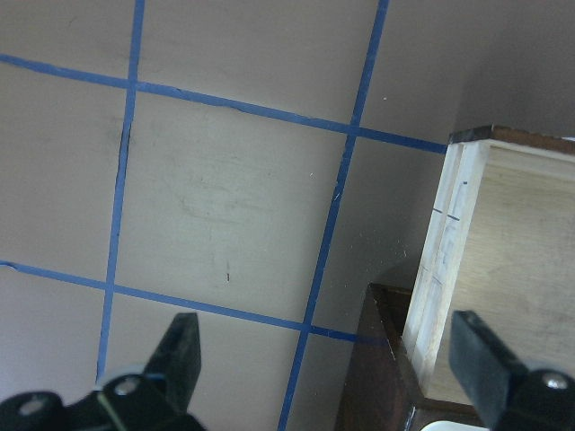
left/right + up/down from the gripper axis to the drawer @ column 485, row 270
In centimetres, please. The gripper should go 13.5 cm to the right and 4.1 cm down.
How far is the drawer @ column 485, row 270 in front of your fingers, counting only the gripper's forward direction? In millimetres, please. 170 mm more.
